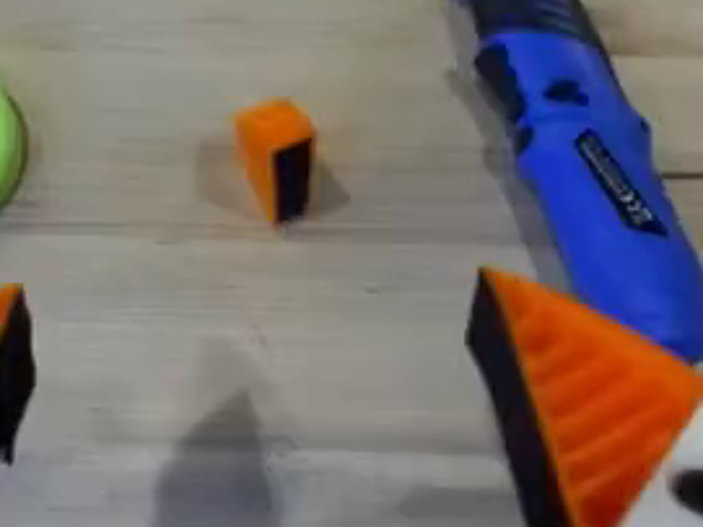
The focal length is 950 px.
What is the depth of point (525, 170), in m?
0.40
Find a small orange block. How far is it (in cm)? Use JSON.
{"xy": [273, 128], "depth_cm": 34.7}
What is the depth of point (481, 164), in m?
0.42
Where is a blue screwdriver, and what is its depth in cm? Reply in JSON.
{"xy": [579, 131], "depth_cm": 38.4}
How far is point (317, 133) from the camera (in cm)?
43.2
